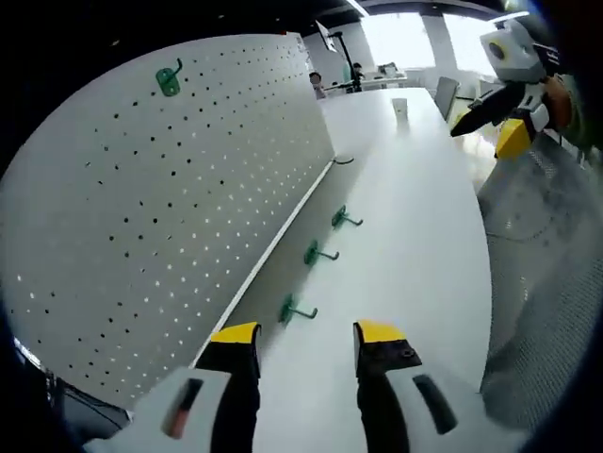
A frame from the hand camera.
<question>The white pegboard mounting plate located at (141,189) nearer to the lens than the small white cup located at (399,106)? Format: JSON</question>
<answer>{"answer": true}</answer>
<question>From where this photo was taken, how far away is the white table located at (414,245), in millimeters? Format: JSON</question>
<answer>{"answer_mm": 255}</answer>
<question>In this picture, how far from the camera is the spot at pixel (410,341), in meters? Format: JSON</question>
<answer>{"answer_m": 0.170}</answer>
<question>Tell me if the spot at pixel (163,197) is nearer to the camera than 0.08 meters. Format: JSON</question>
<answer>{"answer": false}</answer>
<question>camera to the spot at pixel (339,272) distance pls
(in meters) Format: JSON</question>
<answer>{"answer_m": 0.270}</answer>
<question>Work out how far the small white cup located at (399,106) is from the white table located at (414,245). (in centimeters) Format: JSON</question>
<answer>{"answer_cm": 68.8}</answer>
